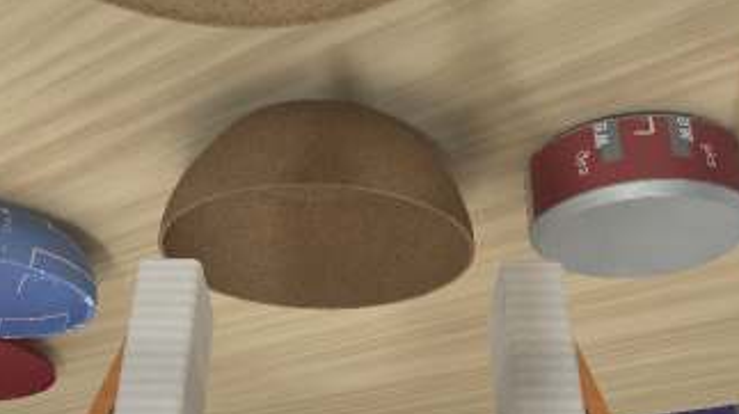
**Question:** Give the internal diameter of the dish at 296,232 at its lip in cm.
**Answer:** 11.4 cm

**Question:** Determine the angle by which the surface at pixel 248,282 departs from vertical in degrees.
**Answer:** 8 deg

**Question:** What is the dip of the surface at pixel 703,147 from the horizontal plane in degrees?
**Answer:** 90 deg

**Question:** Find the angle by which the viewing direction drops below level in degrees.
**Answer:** 26 deg

